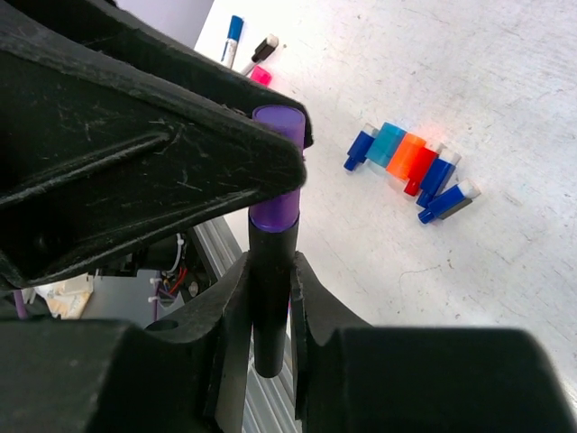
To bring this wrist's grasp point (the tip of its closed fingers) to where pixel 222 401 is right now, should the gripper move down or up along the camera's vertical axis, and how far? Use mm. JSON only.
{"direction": "down", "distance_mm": 19}

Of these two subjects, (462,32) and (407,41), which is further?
(407,41)

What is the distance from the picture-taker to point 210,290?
0.10 m

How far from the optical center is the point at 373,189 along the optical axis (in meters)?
0.28

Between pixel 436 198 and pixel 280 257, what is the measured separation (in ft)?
0.51

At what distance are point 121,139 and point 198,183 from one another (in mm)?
21

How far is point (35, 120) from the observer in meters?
0.08

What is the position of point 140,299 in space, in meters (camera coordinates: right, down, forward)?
(-0.261, 0.137, 0.617)

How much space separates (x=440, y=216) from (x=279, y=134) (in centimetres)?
17.5

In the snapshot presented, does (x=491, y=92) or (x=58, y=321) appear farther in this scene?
(x=491, y=92)

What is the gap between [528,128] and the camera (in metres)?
0.21

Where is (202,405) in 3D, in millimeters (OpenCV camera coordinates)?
(-16, 33, 63)

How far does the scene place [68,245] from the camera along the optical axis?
101mm

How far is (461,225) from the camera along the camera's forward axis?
22.9cm

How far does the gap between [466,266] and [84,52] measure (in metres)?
0.23

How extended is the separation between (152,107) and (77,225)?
0.140ft

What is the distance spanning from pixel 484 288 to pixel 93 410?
0.753 feet

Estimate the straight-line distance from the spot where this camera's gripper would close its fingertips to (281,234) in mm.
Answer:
42

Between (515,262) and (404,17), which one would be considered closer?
(515,262)

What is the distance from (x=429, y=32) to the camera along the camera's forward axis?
0.27 meters

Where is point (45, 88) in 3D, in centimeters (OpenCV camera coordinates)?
(-5.5, -3.0, 7.9)

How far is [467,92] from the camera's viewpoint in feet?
0.78

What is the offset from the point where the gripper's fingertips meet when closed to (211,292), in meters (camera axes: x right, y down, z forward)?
(-0.016, 0.003, -0.050)

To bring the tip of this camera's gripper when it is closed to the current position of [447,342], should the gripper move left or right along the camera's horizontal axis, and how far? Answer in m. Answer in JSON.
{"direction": "right", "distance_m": 0.021}

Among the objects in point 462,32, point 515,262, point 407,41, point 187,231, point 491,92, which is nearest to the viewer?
point 515,262

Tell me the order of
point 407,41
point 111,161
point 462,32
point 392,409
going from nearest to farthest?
1. point 392,409
2. point 111,161
3. point 462,32
4. point 407,41

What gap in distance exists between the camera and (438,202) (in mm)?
230
